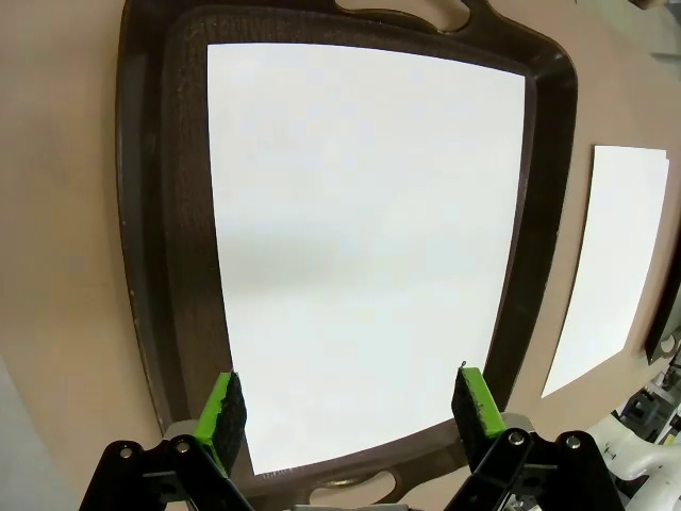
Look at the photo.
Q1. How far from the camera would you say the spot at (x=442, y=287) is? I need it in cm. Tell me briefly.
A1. From where the picture was taken, the spot at (x=442, y=287) is about 26.7 cm away.

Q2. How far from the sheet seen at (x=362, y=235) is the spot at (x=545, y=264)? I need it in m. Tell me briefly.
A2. The spot at (x=545, y=264) and the sheet seen at (x=362, y=235) are 0.156 m apart.

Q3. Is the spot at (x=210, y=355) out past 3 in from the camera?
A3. Yes

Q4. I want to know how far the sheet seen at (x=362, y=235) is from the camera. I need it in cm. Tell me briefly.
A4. The camera is separated from the sheet seen at (x=362, y=235) by 22.9 cm.

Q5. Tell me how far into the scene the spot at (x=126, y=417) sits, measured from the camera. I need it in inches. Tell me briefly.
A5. The spot at (x=126, y=417) sits 8.5 in from the camera.

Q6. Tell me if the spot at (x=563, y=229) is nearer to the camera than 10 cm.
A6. No

